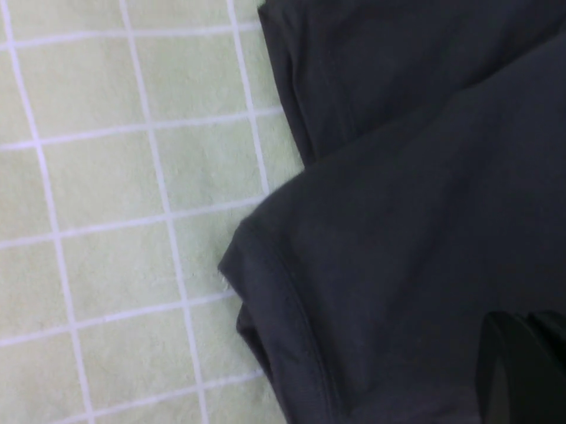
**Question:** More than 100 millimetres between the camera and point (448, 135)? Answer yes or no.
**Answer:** yes

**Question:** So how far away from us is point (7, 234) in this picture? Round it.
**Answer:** Somewhere near 24 centimetres.

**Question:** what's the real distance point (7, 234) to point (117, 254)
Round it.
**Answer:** Straight line: 4 centimetres.

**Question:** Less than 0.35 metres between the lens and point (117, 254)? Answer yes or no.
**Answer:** yes

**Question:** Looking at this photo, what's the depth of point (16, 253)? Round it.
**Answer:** Maybe 24 centimetres.

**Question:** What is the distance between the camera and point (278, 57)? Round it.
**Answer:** Around 25 centimetres.

